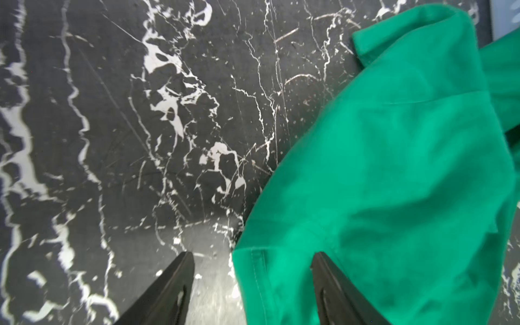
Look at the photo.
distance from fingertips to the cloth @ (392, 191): 0.12 meters.
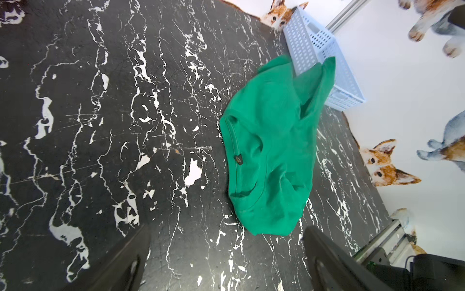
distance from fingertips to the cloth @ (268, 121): 0.27 meters.
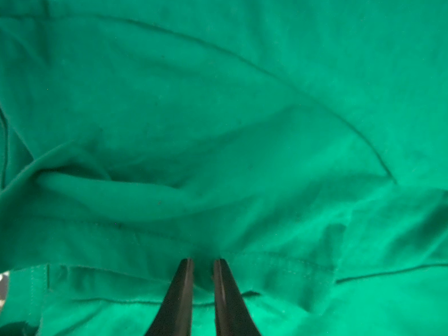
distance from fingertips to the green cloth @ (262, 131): 0.07 meters.
